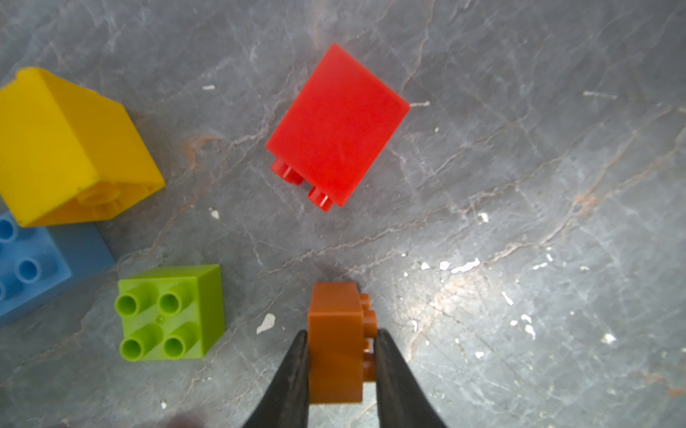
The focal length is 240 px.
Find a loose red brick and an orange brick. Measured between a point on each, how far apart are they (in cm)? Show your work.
Loose red brick: at (338, 125), depth ~ 7.8 cm
Orange brick: at (332, 307), depth ~ 8.6 cm
Gap in the image plane ~ 5.8 cm
Depth gap = 8.6 - 7.8 = 0.8 cm
Total distance = sqrt(gap in the image plane**2 + depth gap**2) = sqrt(5.8**2 + 0.8**2) = 5.9 cm
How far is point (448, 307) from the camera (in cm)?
11.5
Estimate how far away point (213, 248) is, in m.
0.112
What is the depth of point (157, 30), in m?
0.105
